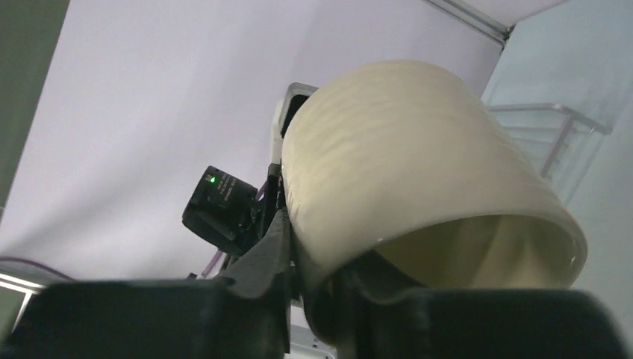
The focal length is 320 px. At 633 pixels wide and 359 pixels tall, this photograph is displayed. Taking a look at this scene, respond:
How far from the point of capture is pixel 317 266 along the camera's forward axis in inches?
3.82

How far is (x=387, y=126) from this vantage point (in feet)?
0.363

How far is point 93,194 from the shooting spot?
772 millimetres

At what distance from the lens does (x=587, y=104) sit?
488 millimetres

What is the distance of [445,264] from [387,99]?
0.082 meters

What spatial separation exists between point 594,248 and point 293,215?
45.7 centimetres

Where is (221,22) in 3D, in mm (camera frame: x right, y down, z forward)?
(-226, -363, 738)

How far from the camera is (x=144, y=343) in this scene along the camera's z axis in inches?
1.20

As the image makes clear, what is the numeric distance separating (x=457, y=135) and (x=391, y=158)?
0.023 m

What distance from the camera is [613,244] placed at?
0.382m

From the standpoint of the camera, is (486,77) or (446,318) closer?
(446,318)

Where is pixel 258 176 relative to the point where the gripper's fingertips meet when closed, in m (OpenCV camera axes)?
(-0.151, -0.026, 0.665)

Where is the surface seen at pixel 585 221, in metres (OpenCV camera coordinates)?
(0.354, 0.056, 0.423)

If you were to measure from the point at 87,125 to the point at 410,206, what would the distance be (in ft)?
2.864

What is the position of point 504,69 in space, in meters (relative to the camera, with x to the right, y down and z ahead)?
(0.421, -0.251, 0.726)

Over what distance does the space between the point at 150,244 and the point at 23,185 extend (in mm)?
313

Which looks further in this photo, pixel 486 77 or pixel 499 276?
pixel 486 77

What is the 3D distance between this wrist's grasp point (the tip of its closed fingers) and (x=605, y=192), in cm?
45.7

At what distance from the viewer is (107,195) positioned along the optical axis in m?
0.776

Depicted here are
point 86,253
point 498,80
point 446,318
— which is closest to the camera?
point 446,318

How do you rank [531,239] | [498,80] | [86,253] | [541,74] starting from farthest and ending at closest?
[86,253]
[498,80]
[541,74]
[531,239]

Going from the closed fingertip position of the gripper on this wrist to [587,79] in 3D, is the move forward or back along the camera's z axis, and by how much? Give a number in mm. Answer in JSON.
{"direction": "forward", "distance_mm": 356}

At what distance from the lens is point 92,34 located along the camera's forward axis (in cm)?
70.8

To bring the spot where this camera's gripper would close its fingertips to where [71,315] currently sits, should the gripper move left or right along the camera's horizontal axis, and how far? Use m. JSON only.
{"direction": "left", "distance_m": 0.023}

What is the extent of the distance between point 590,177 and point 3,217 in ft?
3.834

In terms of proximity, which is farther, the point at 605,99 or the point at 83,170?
the point at 83,170

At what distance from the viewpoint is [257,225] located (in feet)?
0.983
